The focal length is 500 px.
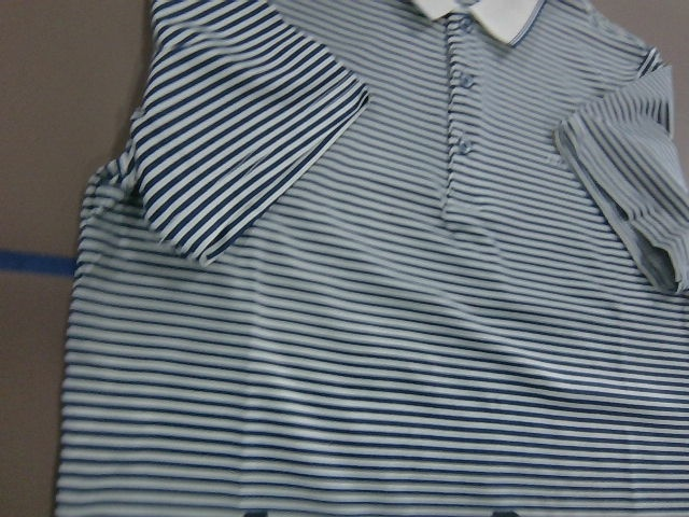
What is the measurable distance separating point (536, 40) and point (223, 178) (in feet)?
0.94

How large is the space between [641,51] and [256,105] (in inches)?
14.52

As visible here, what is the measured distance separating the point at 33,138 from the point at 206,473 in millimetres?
186

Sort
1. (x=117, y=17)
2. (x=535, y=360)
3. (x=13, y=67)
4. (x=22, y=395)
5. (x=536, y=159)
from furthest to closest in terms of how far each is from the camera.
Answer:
1. (x=536, y=159)
2. (x=535, y=360)
3. (x=117, y=17)
4. (x=13, y=67)
5. (x=22, y=395)

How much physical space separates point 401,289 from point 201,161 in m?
0.14

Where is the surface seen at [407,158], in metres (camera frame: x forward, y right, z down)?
(0.329, 0.041, -0.067)

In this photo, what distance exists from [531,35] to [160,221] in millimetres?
327

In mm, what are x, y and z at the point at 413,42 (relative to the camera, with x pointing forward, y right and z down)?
(354, 49, -155)

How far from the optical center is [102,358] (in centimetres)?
23.8

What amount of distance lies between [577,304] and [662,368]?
92 millimetres

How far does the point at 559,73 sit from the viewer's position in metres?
0.40

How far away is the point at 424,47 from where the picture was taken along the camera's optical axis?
14.04 inches

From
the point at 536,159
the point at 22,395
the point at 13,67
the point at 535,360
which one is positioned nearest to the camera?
the point at 22,395

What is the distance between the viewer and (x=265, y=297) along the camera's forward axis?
27.4 cm

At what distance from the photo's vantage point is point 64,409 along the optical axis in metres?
0.23

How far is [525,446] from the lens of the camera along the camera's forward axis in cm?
31.5

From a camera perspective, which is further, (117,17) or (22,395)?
(117,17)

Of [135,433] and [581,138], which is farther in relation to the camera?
[581,138]

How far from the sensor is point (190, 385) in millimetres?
250

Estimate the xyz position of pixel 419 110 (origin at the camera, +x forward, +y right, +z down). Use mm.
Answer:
(343, 51, -103)

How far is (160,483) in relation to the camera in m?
0.24

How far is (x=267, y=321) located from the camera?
0.891 feet
